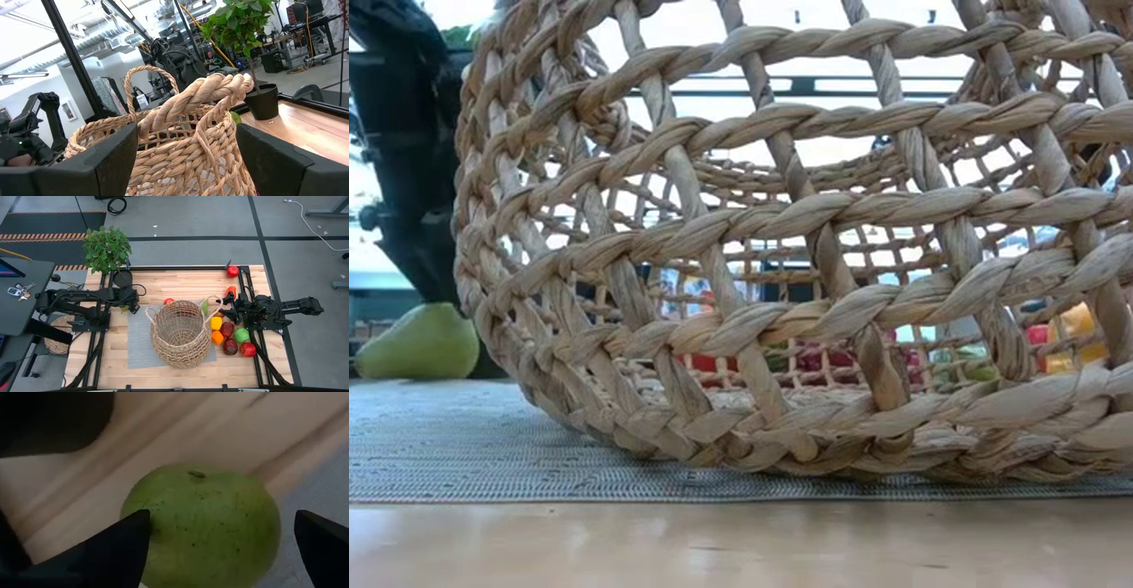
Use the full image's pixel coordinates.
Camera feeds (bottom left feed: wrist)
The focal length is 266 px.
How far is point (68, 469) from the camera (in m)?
0.20
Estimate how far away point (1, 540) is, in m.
0.20
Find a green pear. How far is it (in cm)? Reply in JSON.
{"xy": [205, 529], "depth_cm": 10.9}
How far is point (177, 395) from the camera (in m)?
0.19
